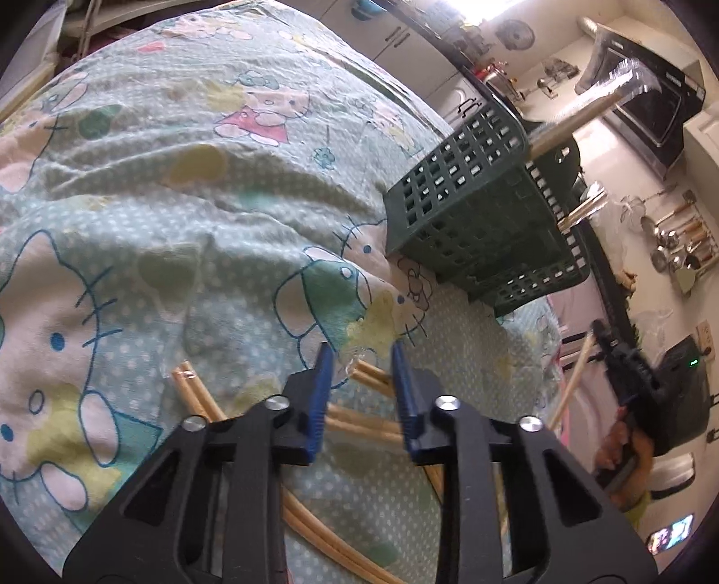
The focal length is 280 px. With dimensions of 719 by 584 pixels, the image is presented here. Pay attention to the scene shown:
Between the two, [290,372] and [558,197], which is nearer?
[290,372]

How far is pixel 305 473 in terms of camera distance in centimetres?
9.5

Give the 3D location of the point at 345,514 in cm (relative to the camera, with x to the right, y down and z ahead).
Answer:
(-0.6, 10.4, 9.5)

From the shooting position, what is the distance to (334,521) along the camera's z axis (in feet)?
0.295

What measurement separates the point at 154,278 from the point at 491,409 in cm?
25.0

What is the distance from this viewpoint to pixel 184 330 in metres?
0.088

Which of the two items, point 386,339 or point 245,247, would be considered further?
point 386,339

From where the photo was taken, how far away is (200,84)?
0.134 metres

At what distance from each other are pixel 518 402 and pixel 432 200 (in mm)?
224

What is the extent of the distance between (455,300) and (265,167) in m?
0.179

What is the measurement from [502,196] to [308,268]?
0.382 ft

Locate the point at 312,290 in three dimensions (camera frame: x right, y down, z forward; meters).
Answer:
(-0.022, 0.002, 0.131)

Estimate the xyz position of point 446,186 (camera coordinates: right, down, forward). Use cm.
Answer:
(5.6, -6.5, 16.4)

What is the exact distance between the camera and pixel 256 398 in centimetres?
9.6

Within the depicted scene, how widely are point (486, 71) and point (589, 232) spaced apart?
147.0 cm

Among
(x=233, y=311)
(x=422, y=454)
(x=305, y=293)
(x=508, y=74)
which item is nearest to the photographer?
(x=422, y=454)

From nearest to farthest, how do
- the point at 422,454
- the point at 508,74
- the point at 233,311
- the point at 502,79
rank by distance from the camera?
the point at 422,454, the point at 233,311, the point at 502,79, the point at 508,74

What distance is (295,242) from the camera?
0.452 ft

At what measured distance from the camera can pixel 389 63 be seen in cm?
121.8

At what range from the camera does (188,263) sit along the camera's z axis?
0.094 meters

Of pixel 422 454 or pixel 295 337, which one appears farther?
pixel 295 337

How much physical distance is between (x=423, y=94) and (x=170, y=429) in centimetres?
186.8

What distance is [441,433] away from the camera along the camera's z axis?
0.070 meters
